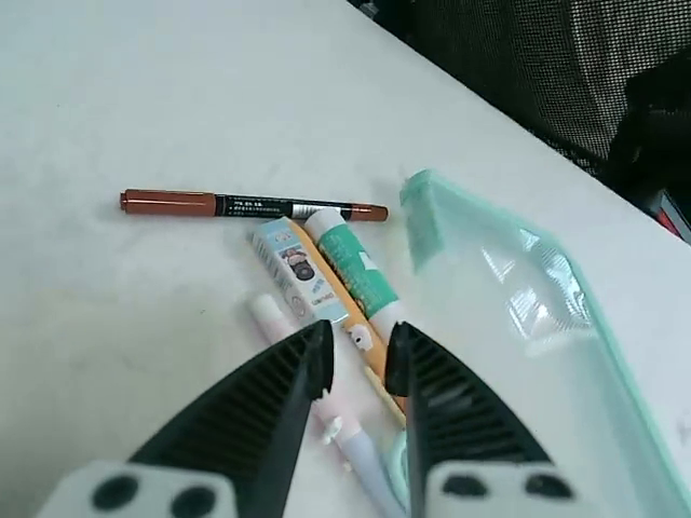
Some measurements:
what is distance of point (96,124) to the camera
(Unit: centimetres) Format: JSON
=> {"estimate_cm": 24.4}
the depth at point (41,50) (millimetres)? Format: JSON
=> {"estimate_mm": 257}
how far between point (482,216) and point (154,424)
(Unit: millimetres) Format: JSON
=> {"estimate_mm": 230}
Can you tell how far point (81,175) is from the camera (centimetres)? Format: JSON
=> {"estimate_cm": 22.5}
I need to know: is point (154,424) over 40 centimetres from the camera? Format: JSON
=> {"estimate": false}
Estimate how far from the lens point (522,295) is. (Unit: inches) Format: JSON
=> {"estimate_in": 11.7}
